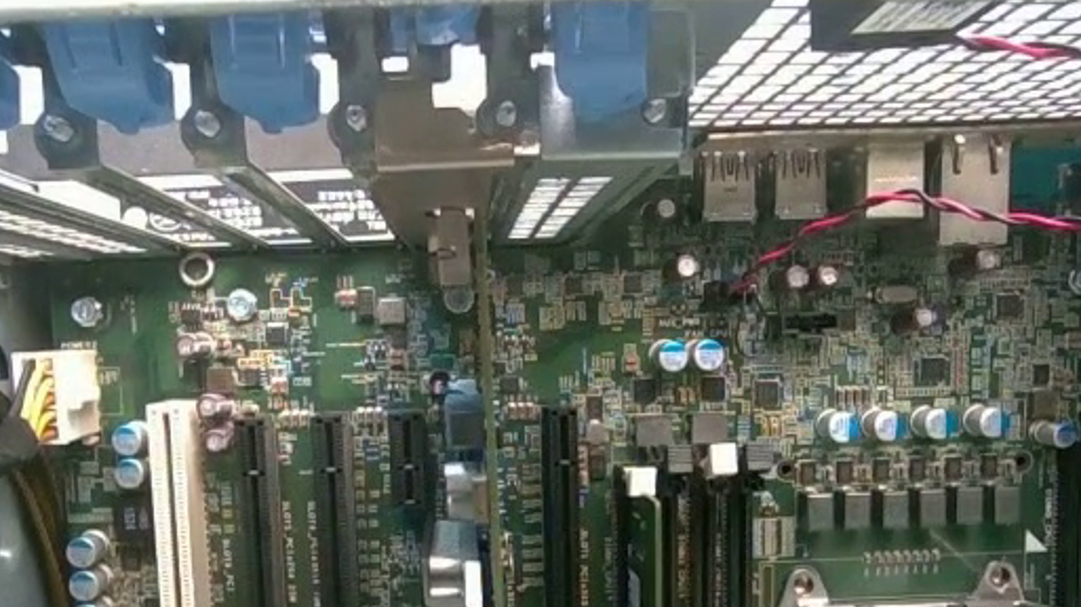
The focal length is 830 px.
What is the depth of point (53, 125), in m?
0.111
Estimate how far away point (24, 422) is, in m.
0.188
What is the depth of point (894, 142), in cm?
19.3
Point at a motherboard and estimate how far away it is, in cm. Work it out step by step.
Pixel: (761, 506)
Endpoints: (67, 472), (1054, 521)
Size in the image = √((1054 − 67)² + (521 − 472)²) = 988 px
True size ≈ 27.4 cm
Distance from the camera = focal length × true size ÷ size in the image = 830 × 27.4 ÷ 988 = 23.0 cm
